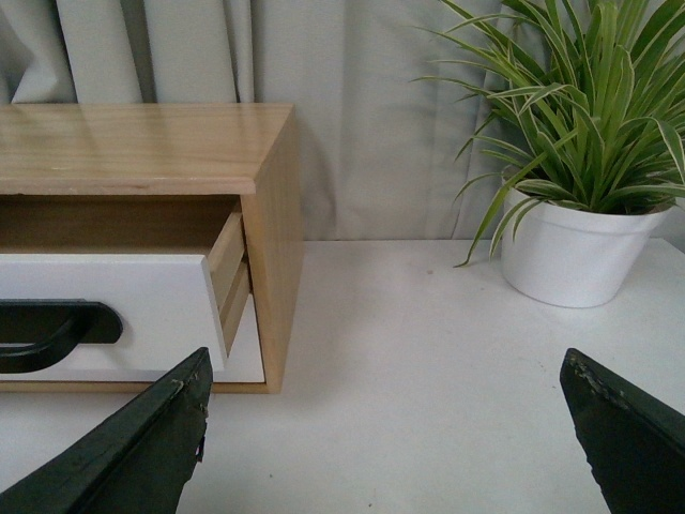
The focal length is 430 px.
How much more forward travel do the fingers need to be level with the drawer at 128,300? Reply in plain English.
Around 11.2 cm forward.

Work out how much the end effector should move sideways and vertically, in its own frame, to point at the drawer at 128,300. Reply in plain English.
Move the gripper 12.4 cm to the left and 6.3 cm down.

